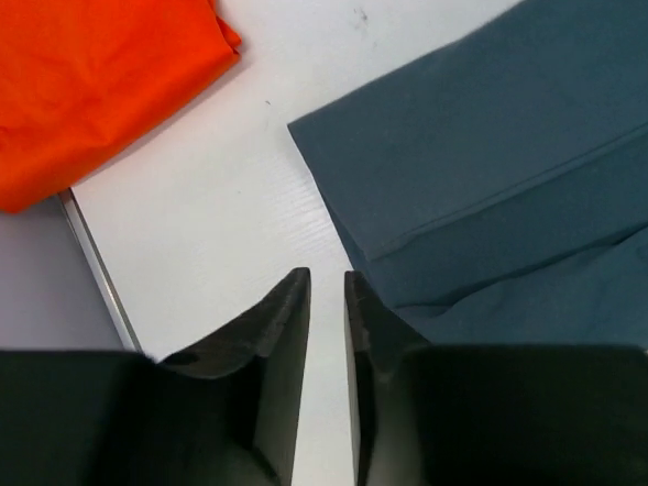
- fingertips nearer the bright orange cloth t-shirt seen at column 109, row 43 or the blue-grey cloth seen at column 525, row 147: the blue-grey cloth
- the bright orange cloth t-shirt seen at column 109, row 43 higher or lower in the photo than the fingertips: higher
